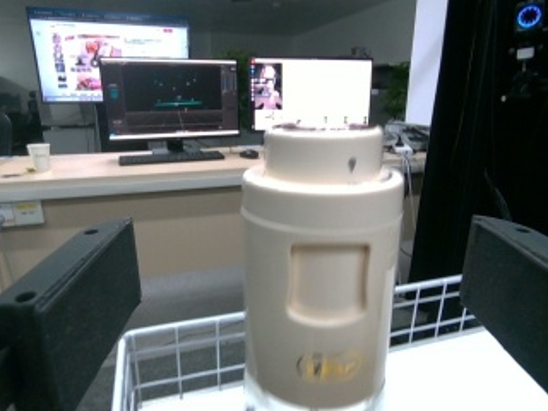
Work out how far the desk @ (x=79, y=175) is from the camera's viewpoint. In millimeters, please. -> It's about 1275 mm away.
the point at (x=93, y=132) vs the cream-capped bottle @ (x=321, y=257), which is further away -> Farther: the point at (x=93, y=132)
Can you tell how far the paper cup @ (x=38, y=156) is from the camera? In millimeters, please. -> Its depth is about 1321 mm.
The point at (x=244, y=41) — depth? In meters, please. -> I'd say 5.761 m.
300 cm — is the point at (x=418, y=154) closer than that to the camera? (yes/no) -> yes
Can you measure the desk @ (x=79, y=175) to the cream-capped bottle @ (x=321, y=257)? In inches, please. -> 54.2 in
